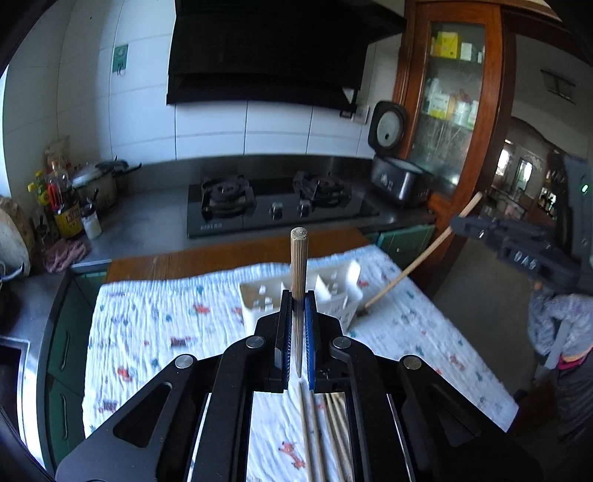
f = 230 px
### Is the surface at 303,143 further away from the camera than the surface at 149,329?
yep

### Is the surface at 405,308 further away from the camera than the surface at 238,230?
nope

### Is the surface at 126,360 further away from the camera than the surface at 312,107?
nope

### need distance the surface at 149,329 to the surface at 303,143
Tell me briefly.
The distance separating the surface at 149,329 and the surface at 303,143 is roughly 106.6 cm.

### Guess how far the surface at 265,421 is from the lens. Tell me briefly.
The depth of the surface at 265,421 is 26.2 cm.

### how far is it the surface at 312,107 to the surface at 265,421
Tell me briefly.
The real-world distance between the surface at 312,107 and the surface at 265,421 is approximately 120.7 cm.

